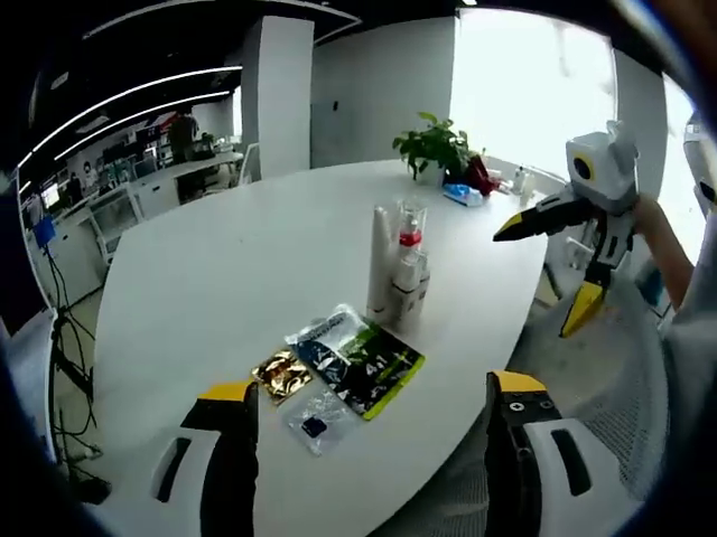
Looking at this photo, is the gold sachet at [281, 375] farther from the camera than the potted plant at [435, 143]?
no
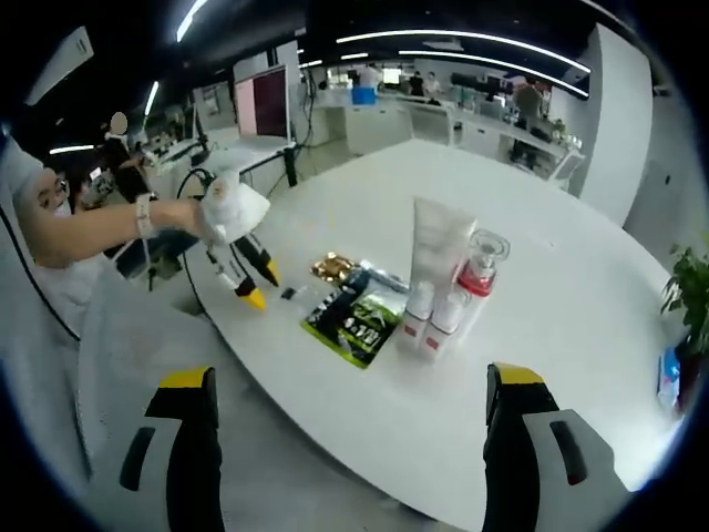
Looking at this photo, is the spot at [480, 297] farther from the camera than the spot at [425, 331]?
no
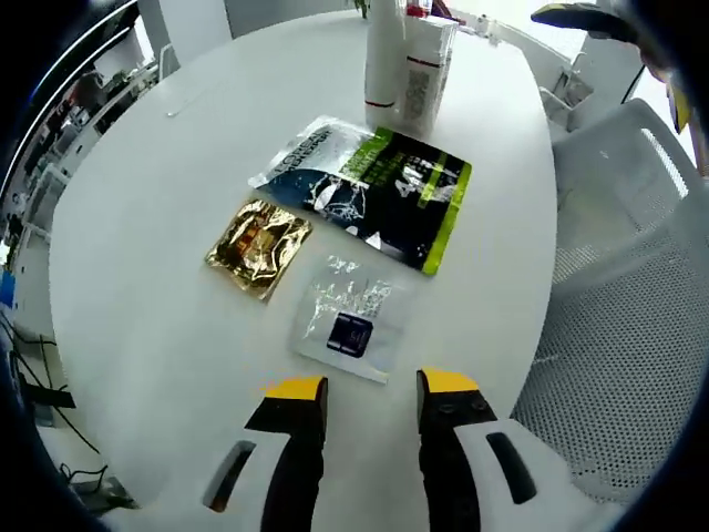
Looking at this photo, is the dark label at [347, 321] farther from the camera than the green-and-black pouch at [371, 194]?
no
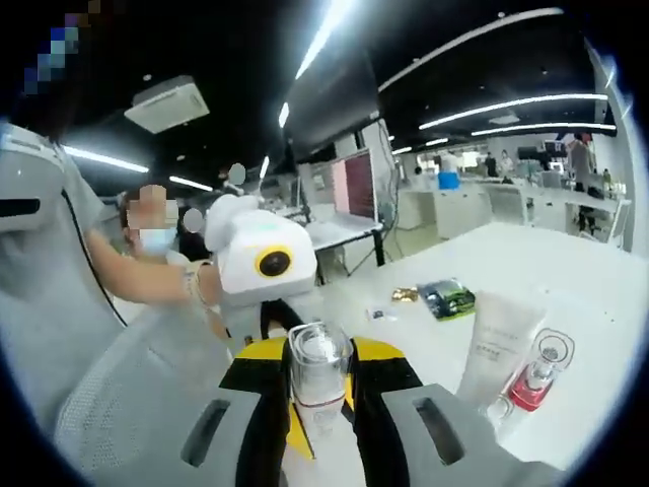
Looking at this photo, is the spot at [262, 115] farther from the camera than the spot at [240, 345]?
yes
